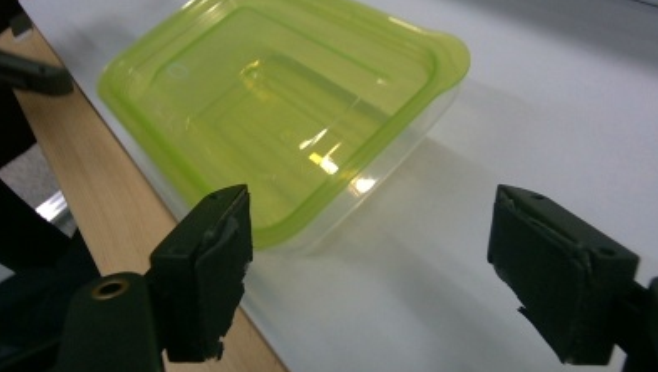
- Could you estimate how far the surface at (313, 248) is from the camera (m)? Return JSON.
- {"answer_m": 0.166}
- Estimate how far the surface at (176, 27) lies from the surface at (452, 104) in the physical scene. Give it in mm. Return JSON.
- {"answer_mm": 210}
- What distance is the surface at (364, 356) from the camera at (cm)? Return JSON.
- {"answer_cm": 14.0}
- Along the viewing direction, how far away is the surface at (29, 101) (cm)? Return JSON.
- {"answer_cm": 31.3}
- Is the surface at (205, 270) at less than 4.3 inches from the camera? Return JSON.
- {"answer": true}
